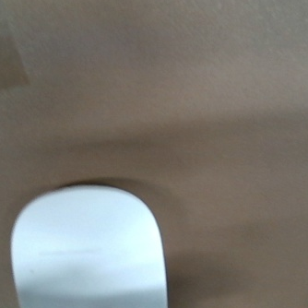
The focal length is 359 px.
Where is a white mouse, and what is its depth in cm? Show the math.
Pixel: (90, 286)
Edges: (18, 296), (166, 279)
Size in the image = sqrt((166 - 18)^2 + (296 - 279)^2) = 149 px
True size: about 5.9 cm
Distance = focal length * true size / size in the image = 359 * 5.9 / 149 = 14.2 cm
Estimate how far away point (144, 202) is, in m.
0.14
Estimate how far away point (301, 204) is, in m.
0.14
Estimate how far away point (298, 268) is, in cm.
16.0
